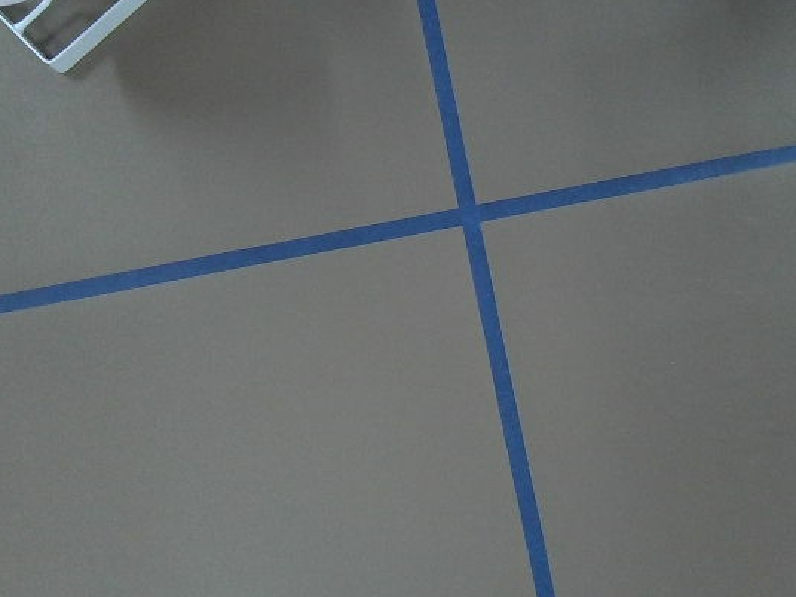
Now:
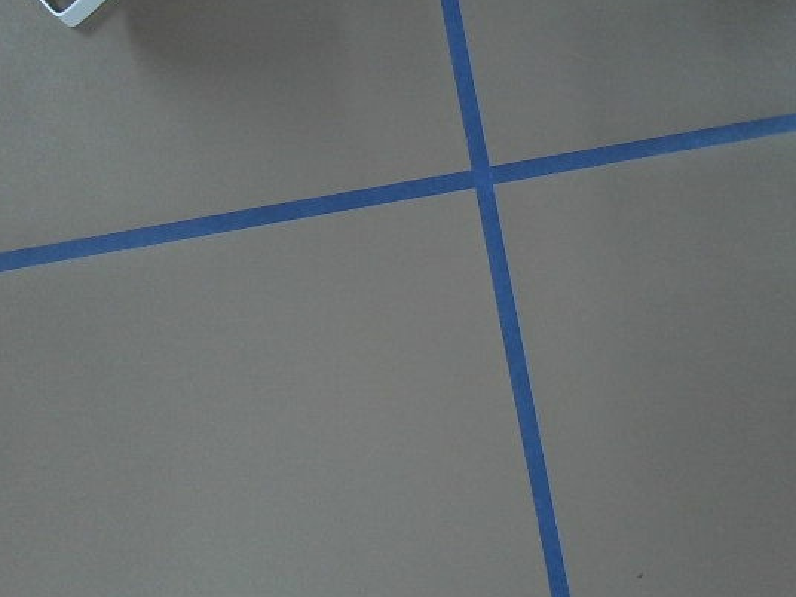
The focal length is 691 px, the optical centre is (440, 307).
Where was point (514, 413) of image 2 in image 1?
[504, 448]
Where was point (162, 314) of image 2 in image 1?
[155, 355]
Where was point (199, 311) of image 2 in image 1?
[191, 351]
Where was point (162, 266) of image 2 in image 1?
[154, 308]
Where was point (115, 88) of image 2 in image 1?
[105, 132]
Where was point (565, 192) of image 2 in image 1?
[551, 228]
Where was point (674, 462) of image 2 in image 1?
[663, 493]
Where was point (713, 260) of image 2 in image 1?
[698, 293]
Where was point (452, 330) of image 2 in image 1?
[441, 366]
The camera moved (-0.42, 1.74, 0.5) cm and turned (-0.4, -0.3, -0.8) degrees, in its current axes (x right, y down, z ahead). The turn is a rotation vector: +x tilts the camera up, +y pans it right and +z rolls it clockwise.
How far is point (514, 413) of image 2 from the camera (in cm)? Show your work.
Same point in image 1: (504, 448)
Lens distortion: small
With the camera's turn undone = (504, 448) rotated by (0.4, 0.3, 0.8) degrees = (506, 444)
Disparity in y = 444 − 413 = 31 px
Pixels from centre = 444 − 307 = 137 px
Depth = (focal length × move down − pixels from centre × move ahead) / disparity = (691 × 1.74 − 137 × 0.5) / 31 = (1202.34 − 68.5) / 31 = 1133.84 / 31 = 36.6 cm
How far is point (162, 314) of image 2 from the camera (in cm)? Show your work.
Same point in image 1: (155, 355)
Lens distortion: small
With the camera's turn undone = (155, 355) rotated by (0.4, 0.3, 0.8) degrees = (159, 346)
Disparity in y = 346 − 314 = 32 px
Pixels from centre = 346 − 307 = 39 px
Depth = (focal length × move down − pixels from centre × move ahead) / disparity = (691 × 1.74 − 39 × 0.5) / 32 = (1202.34 − 19.5) / 32 = 1182.84 / 32 = 37.0 cm
